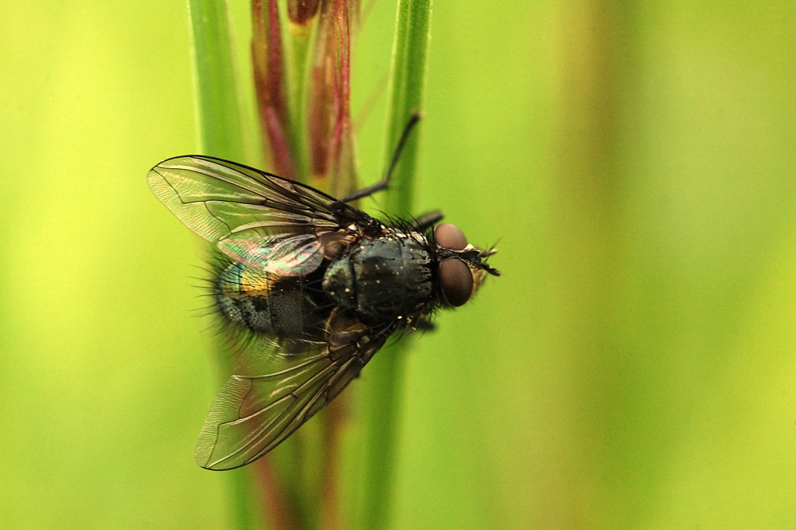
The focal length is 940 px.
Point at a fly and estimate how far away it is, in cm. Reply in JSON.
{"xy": [305, 290], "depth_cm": 3.0}
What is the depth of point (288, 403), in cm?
2.9
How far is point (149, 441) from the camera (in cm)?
3.2
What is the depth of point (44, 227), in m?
0.031
